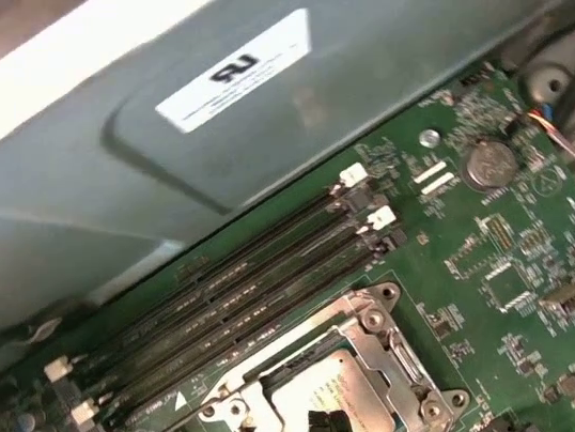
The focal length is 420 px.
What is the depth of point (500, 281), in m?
0.184
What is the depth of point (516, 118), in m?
0.175
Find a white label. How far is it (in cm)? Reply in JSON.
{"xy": [281, 45], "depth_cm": 7.7}
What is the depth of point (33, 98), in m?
0.054
